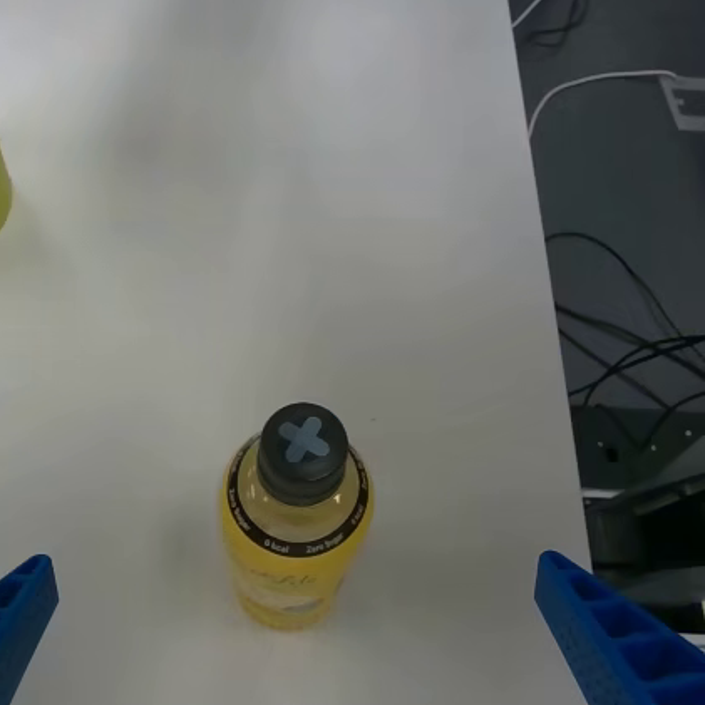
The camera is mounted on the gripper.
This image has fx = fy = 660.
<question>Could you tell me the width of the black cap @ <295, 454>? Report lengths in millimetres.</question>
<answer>29 millimetres</answer>
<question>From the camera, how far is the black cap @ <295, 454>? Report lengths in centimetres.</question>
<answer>21.5 centimetres</answer>
